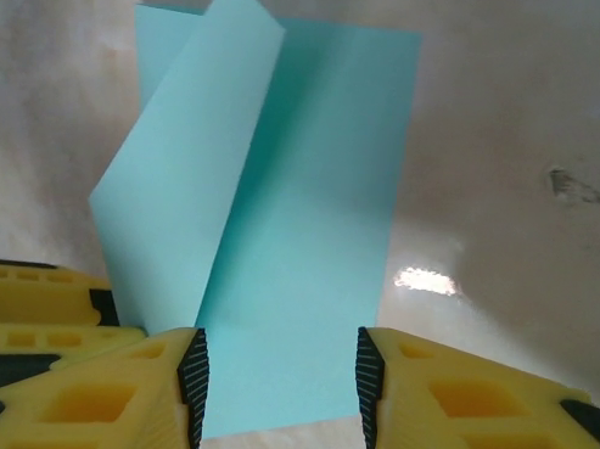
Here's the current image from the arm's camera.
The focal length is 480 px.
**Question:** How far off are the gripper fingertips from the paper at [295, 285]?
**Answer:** Approx. 3.9 cm.

